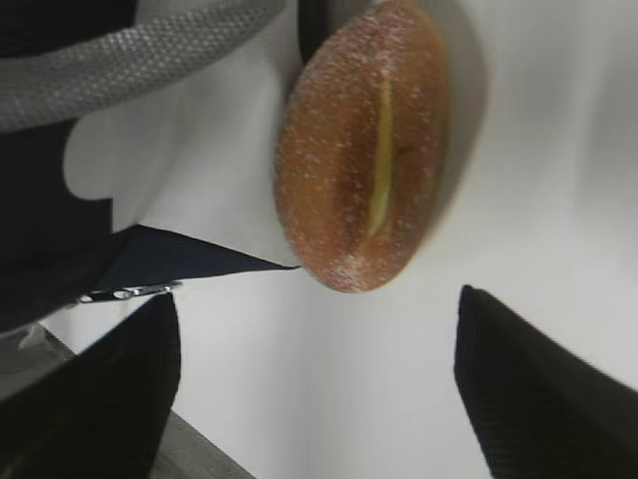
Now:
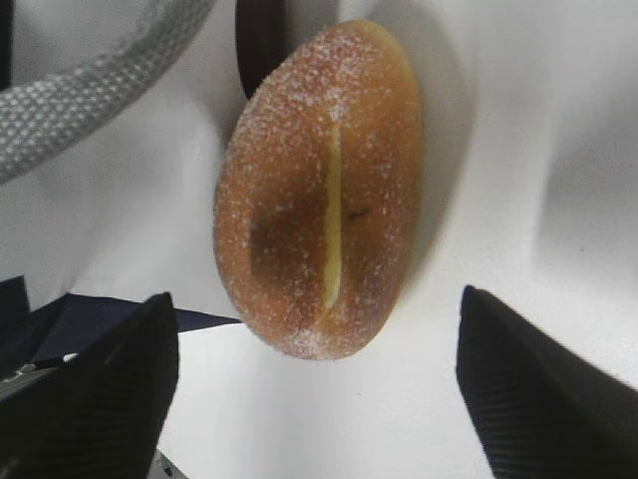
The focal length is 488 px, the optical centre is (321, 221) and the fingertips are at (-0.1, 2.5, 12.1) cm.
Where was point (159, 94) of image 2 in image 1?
[239, 48]
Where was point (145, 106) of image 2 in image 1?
[231, 57]
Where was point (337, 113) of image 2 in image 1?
[387, 70]
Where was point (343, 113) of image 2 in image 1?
[392, 70]
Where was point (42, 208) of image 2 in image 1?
[133, 138]
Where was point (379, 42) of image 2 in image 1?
[419, 17]
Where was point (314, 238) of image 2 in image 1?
[365, 171]
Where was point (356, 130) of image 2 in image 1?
[404, 83]
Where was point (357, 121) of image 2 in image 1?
[404, 76]
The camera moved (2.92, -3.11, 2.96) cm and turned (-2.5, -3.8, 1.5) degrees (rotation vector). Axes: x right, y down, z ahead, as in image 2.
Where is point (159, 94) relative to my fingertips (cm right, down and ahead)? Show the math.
Same point in image 1: (239, 48)
Lens distortion: small
With the camera's turn undone = (239, 48) rotated by (2.5, 3.8, -1.5) degrees = (266, 27)
Disparity in x = 266 − 159 = 107 px
Pixels from centre = 266 − 321 = -55 px
Depth = (focal length × move right − pixels from centre × move ahead) ÷ disparity = (488 × 2.92 − (-55) × 2.96) ÷ 107 = (1424.96 − (-162.8)) ÷ 107 = 1587.76 ÷ 107 = 14.8 cm
Right of the camera = (x − centre x) × depth ÷ focal length = (159 − 321) × 14.8 ÷ 488 = -4.9 cm
Down from the camera = (y − centre y) × depth ÷ focal length = (94 − 221) × 14.8 ÷ 488 = -3.9 cm
Offset = (right, down, depth) − fingertips = (-4.9, -3.9, 14.8) − (-0.1, 2.5, 12.1) = (-4.8, -6.4, 2.7) cm
Would closing now pinch that exact spot? no
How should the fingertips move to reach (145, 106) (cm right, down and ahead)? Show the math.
Same point in image 1: (231, 57)
Lens distortion: small
With the camera's turn undone = (231, 57) rotated by (2.5, 3.8, -1.5) degrees = (258, 37)
Disparity in x = 258 − 145 = 113 px
Pixels from centre = 258 − 321 = -63 px
Depth = (focal length × move right − pixels from centre × move ahead) ÷ disparity = (488 × 2.92 − (-63) × 2.96) ÷ 113 = (1424.96 − (-186.48)) ÷ 113 = 1611.44 ÷ 113 = 14.3 cm
Right of the camera = (x − centre x) × depth ÷ focal length = (145 − 321) × 14.3 ÷ 488 = -5.2 cm
Down from the camera = (y − centre y) × depth ÷ focal length = (106 − 221) × 14.3 ÷ 488 = -3.4 cm
Offset = (right, down, depth) − fingertips = (-5.2, -3.4, 14.3) − (-0.1, 2.5, 12.1) = (-5.1, -5.9, 2.2) cm
Would closing now pinch that exact spot? no
